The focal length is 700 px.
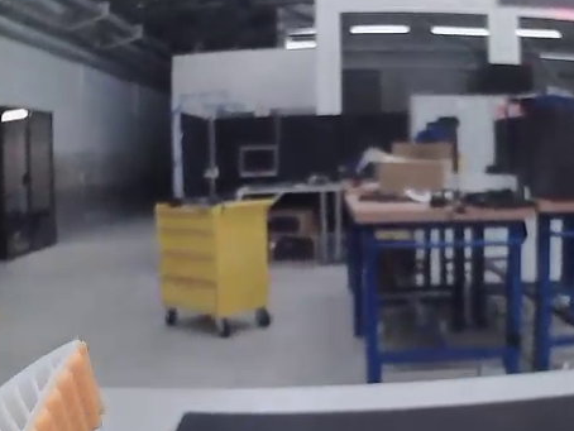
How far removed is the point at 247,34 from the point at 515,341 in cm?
841.0

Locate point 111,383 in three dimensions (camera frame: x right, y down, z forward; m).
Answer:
(-0.996, 0.919, 3.668)

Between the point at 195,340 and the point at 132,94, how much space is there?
23.183 feet

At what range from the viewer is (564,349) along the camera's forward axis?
11.501 feet

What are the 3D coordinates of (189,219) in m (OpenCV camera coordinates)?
(-0.682, 0.023, 4.790)

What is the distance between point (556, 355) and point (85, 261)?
6.273 m

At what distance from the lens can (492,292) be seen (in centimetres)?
455.7

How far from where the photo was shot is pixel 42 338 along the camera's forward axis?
4.641 meters

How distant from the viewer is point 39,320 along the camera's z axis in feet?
16.965

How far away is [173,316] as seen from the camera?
16.987 ft

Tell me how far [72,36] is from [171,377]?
6.977m

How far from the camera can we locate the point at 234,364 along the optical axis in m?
4.017

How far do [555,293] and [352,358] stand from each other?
58.25 inches

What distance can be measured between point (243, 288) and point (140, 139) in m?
6.704

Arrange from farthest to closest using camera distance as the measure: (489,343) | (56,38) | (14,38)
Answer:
(56,38)
(14,38)
(489,343)

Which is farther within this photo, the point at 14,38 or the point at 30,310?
the point at 14,38

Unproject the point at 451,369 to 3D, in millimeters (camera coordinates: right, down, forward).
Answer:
(863, 814, 3545)

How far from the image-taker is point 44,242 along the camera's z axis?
331.22 inches

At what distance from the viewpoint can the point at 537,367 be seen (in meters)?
3.064

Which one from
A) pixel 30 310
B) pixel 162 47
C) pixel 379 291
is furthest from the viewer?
pixel 162 47

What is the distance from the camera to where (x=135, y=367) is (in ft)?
13.017

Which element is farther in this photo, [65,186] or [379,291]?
[65,186]

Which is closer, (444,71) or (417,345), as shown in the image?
(417,345)
